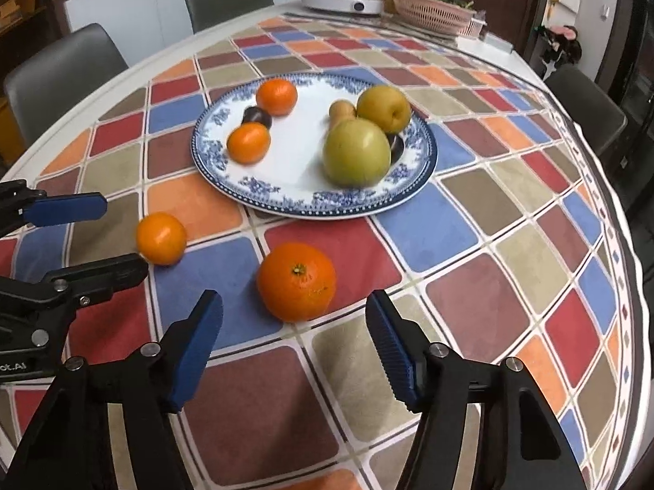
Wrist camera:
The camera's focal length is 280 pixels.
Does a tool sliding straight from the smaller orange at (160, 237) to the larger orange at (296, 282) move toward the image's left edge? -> no
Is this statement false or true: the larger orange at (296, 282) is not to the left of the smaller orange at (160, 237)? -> true
